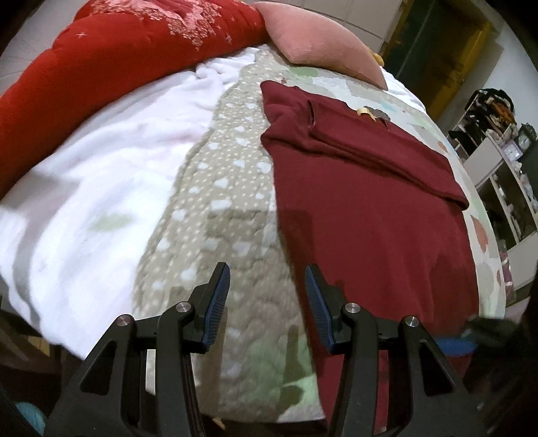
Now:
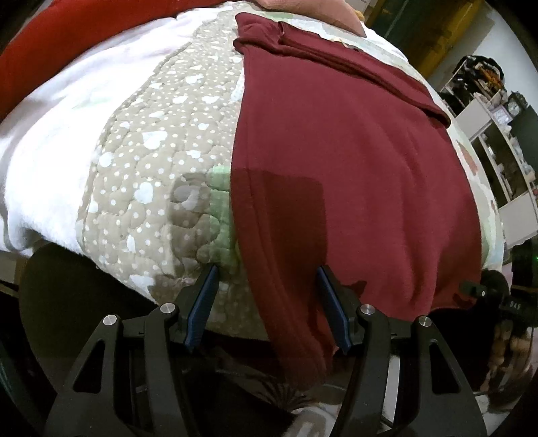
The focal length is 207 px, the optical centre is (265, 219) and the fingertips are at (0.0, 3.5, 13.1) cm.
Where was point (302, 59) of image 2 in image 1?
[332, 159]
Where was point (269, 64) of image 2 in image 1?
[299, 173]
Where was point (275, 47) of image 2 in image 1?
[305, 145]
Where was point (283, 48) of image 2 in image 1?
[313, 146]
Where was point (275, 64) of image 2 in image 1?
[305, 172]
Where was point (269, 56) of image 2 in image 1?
[299, 159]
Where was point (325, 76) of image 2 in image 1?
[354, 183]
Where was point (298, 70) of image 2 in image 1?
[328, 177]
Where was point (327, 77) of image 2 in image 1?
[356, 184]
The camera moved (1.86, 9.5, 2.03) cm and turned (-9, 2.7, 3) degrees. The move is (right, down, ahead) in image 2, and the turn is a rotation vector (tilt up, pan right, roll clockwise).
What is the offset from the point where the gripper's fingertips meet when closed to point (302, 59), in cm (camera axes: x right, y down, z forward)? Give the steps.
Match in image 1: (332, 159)
Lens distortion: too large to triangulate
Depth: about 20.9 cm
Right of the camera: about 4.8 cm
Down from the camera: about -21.1 cm
Offset = (right, down, depth) - fingertips = (4.8, -21.1, 20.9) - (0.0, 3.5, 13.1) = (4.8, -24.6, 7.8) cm
Is that point where the fingertips would close? no
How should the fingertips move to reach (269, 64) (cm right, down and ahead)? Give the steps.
Match in image 1: (299, 173)
Lens distortion: too large to triangulate
Depth: about 18.1 cm
Right of the camera: about 0.3 cm
Down from the camera: about -17.1 cm
Offset = (right, down, depth) - fingertips = (0.3, -17.1, 18.1) - (0.0, 3.5, 13.1) = (0.3, -20.6, 5.0) cm
Is that point where the fingertips would close? no
